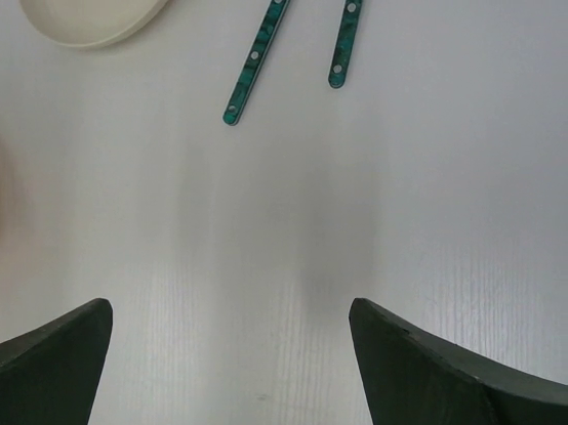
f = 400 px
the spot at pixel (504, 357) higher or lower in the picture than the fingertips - Lower.
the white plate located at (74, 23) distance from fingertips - 0.378 m.
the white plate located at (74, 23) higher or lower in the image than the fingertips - Higher.
